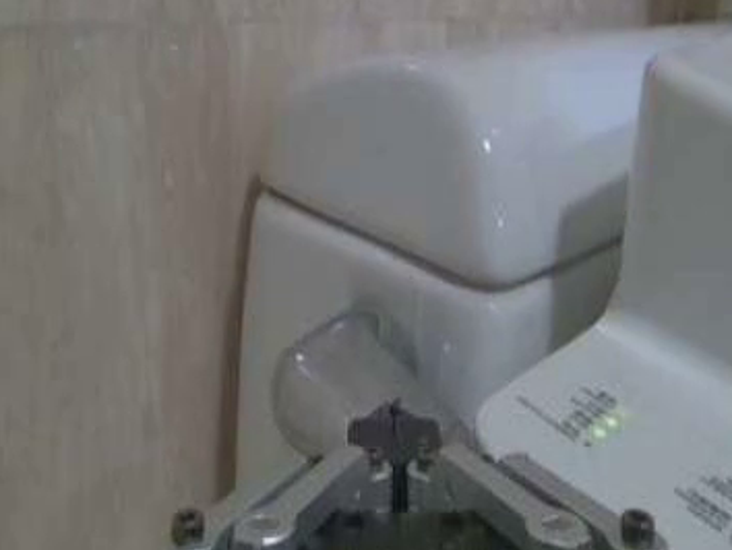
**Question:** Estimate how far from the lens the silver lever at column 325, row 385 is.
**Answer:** 28.2 centimeters

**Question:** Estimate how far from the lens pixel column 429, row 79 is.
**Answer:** 30.4 centimeters

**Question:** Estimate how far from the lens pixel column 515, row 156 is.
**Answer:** 29.8 centimeters

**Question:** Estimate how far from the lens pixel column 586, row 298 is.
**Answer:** 32.2 centimeters

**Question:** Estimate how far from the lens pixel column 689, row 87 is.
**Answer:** 24.2 centimeters

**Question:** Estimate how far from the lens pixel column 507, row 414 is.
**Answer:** 23.1 centimeters

